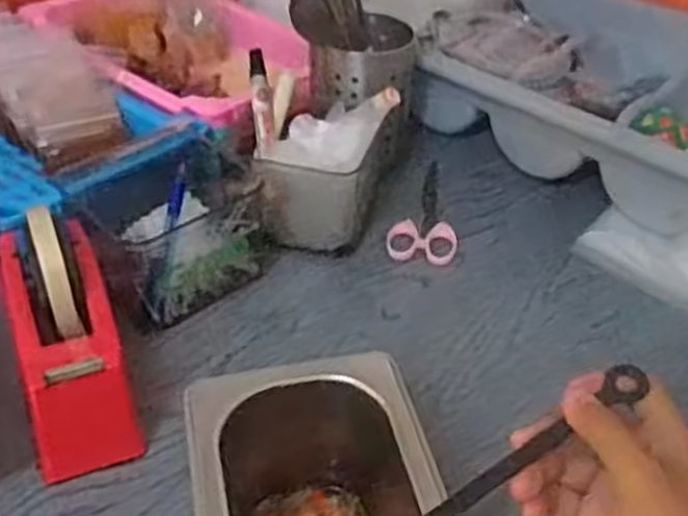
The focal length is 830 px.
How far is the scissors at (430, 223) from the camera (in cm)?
73.0
